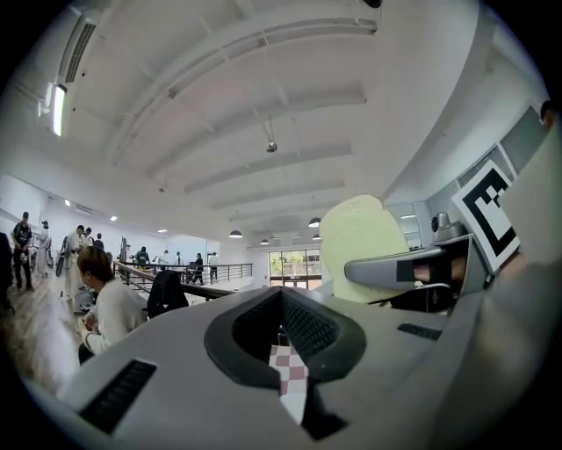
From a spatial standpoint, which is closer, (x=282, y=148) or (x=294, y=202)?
(x=282, y=148)

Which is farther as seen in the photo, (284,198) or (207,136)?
(284,198)

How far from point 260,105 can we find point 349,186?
12.812 feet

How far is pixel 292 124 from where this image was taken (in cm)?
227.0

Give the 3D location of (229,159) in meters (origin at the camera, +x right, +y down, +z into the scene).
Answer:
(-1.398, -1.778, 3.285)

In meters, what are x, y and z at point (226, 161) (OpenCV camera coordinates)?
(-1.502, -1.767, 3.352)

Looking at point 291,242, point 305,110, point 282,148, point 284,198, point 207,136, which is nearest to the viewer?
point 305,110

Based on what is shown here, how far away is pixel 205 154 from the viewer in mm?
2960

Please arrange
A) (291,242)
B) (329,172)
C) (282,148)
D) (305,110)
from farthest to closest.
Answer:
(291,242) > (329,172) > (282,148) > (305,110)

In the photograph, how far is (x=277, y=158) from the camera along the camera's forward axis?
133.87 inches

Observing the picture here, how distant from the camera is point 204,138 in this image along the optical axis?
2370 millimetres

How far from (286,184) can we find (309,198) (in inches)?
47.52

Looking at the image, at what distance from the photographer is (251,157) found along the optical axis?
10.891 feet

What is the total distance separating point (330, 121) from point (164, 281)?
348.6 centimetres

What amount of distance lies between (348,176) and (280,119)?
3009 mm

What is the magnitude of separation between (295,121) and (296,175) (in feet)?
6.197

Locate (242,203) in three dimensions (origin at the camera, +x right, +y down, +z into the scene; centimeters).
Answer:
(-154.4, -85.4, 523.5)

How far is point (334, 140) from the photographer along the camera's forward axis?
8.988ft

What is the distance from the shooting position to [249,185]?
14.695 feet

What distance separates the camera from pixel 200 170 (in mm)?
3544

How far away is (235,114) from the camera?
199.8 cm

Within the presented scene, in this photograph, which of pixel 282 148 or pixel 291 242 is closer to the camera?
pixel 282 148

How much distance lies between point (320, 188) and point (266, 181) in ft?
6.250
